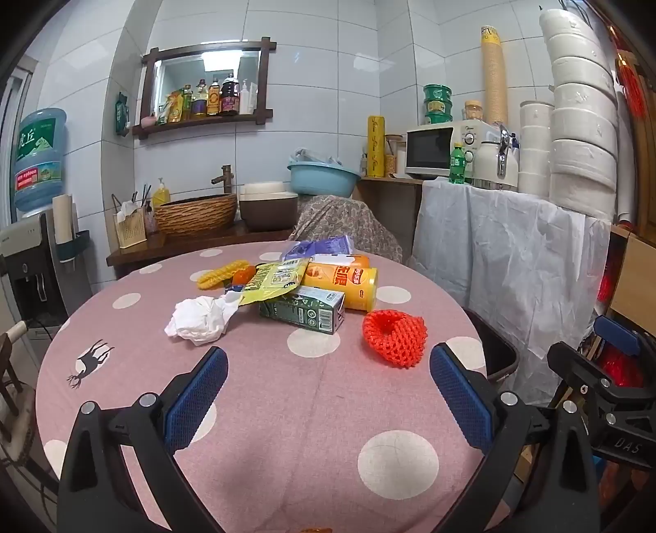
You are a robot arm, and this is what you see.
Please estimate how far the point at [437, 142] lies from the woven basket near [197, 213]. Not visible? Then just say 'N/A'.
102.6 centimetres
Find a crumpled white tissue. Give the pixel, then the depth in cm. Not visible? Then just say 'N/A'.
[201, 320], 29.3 centimetres
What's the depth of the point at [362, 245] in this frame?
109.0 centimetres
The yellow chip can near [342, 282] is how far from the camera? Not visible? Then just say 'N/A'.
36.7 centimetres
